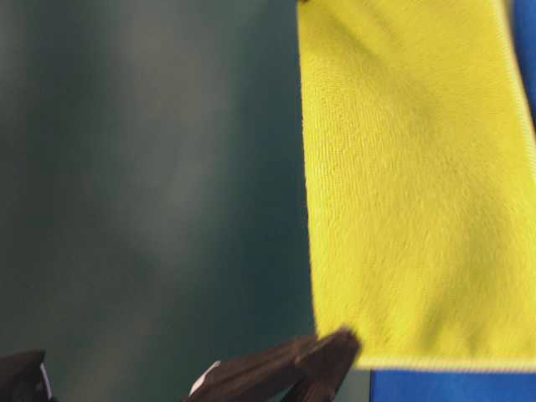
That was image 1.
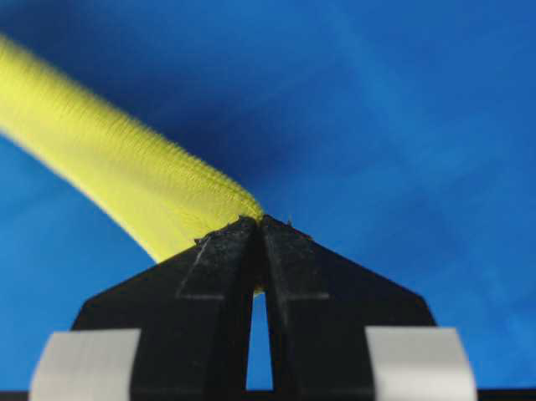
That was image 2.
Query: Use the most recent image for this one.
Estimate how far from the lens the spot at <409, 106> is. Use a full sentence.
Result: The spot at <409, 106> appears at a camera distance of 31.8 centimetres.
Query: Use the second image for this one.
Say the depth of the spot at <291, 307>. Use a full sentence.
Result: The spot at <291, 307> appears at a camera distance of 8.6 centimetres.
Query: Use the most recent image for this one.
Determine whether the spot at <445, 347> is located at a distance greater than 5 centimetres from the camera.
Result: Yep.
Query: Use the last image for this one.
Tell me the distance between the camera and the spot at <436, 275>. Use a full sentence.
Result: Along the camera's viewing axis, the spot at <436, 275> is 30.8 centimetres out.
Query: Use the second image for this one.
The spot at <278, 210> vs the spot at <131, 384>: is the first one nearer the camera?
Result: Nope.
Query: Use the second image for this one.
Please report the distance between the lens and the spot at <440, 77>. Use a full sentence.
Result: The camera sees the spot at <440, 77> at a depth of 32.2 centimetres.
